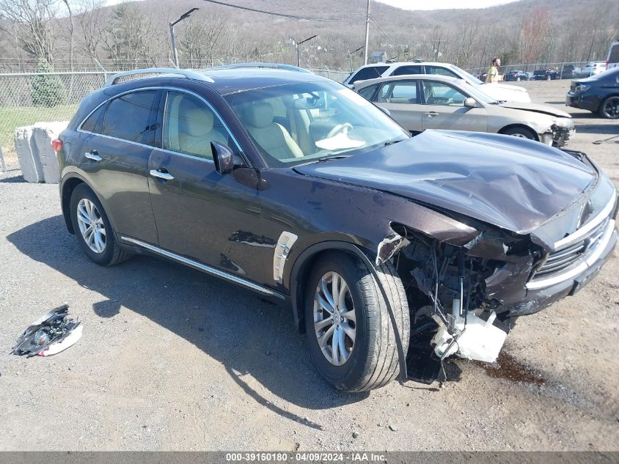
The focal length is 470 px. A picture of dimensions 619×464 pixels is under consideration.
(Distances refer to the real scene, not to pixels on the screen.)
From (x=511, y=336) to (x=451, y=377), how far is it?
675 millimetres

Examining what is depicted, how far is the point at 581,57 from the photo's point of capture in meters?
60.7

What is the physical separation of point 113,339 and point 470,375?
2.73 m

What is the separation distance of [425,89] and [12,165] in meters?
8.96

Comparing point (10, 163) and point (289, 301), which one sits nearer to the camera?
point (289, 301)

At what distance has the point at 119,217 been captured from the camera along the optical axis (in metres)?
4.47

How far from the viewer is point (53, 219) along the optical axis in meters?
6.66

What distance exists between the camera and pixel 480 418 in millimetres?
2720

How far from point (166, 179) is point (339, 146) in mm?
1404

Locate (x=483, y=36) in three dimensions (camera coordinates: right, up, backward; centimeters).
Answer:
(2349, 2641, -6358)

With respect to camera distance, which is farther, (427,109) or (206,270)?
(427,109)

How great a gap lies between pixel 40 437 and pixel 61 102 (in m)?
15.6

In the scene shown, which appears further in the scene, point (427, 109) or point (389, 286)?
point (427, 109)

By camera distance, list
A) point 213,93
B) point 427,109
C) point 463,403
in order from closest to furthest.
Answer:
1. point 463,403
2. point 213,93
3. point 427,109

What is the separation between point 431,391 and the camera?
2.99 m

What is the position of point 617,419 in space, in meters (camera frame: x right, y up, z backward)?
(1.71, -1.04, -2.61)

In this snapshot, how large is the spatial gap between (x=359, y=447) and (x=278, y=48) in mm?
45449

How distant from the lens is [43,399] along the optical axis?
316 cm

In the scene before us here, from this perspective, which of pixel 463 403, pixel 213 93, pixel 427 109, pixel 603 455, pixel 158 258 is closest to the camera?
pixel 603 455

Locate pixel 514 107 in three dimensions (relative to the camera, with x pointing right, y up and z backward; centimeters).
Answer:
(380, 231, -873)

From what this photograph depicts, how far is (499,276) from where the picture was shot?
8.10ft

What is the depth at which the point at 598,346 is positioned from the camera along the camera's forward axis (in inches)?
128

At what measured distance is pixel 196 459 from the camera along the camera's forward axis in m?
2.59
